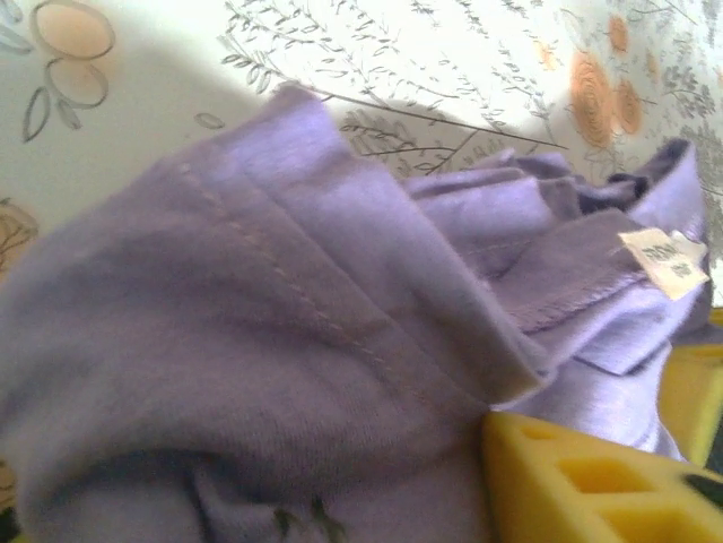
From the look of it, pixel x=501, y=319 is 8.4 centimetres from the camera.
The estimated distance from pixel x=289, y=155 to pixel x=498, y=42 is 12.9 centimetres.
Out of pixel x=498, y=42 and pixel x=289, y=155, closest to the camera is pixel x=289, y=155.
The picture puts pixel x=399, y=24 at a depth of 13.5 centimetres.
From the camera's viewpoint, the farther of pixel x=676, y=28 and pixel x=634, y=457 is pixel x=676, y=28.
